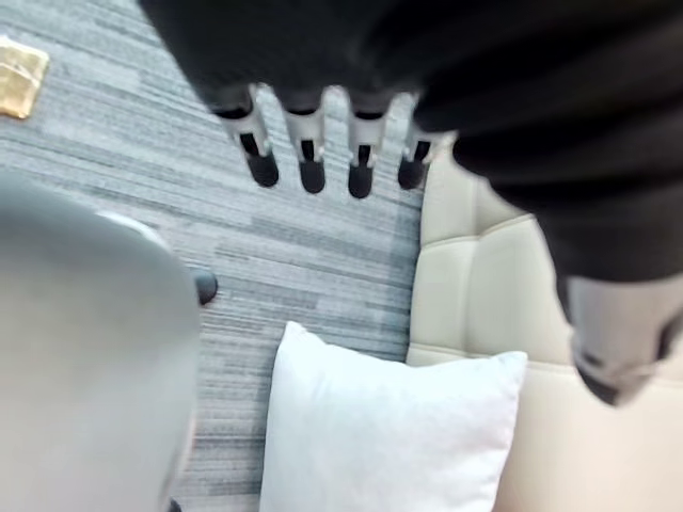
Operator: Less than 20 centimetres from the camera: is that where the spot at <148, 178> is?
Robot: no
Operator: How far into the scene is the spot at <192, 331>, counting from the camera in cm? Round it.
Robot: 19
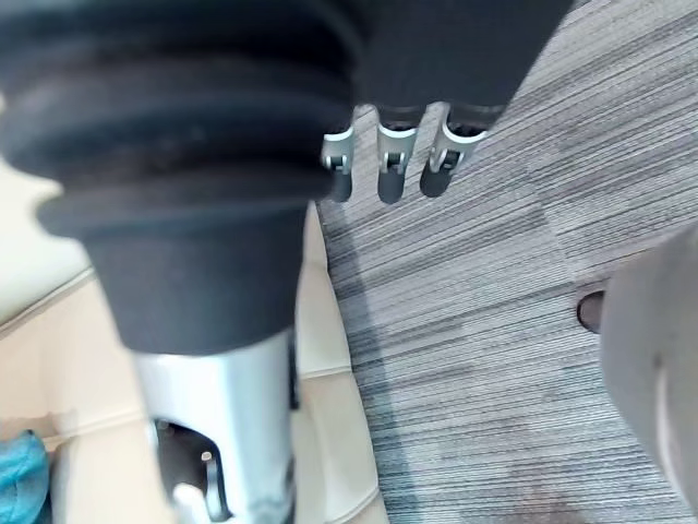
Operator: Less than 40 centimetres from the camera: is that where the spot at <519, 347> is?
Robot: no
Operator: How far into the scene is the spot at <598, 182>, counting from the camera in cm? Round it.
Robot: 51
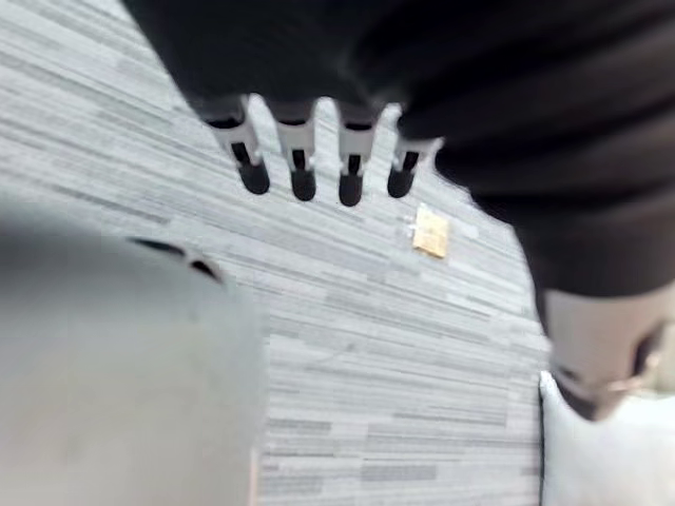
Operator: Less than 6 centimetres from the camera: is that where the spot at <409, 96> is?
Robot: no
Operator: How far into the scene is the spot at <509, 284>, counting from the camera in cm? Round it.
Robot: 99
